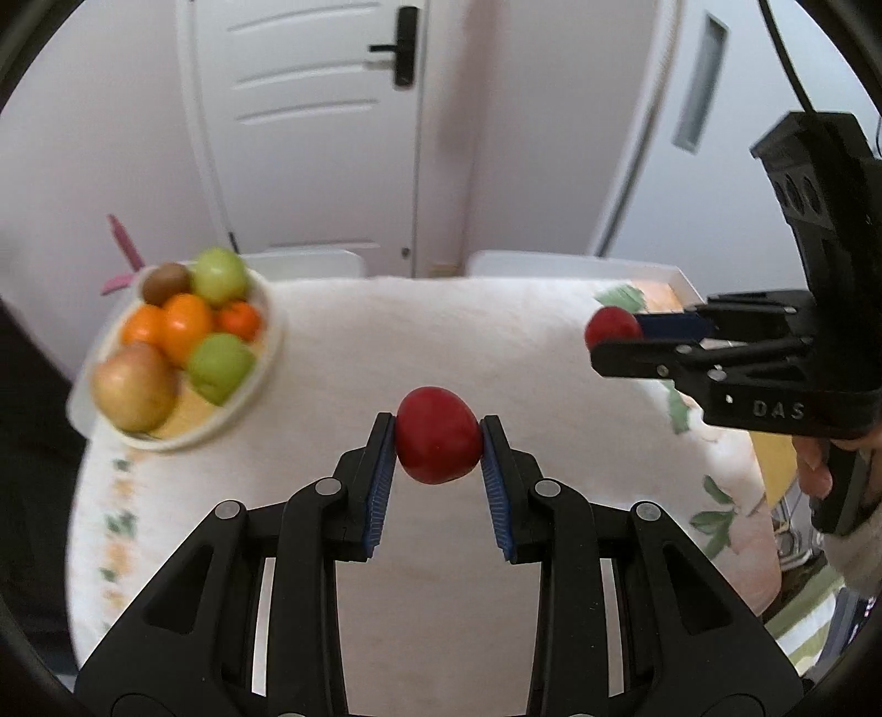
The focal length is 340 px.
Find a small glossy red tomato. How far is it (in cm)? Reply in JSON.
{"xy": [439, 442], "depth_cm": 10.2}
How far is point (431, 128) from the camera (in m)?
0.942
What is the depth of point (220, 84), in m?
0.680
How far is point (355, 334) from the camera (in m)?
0.282
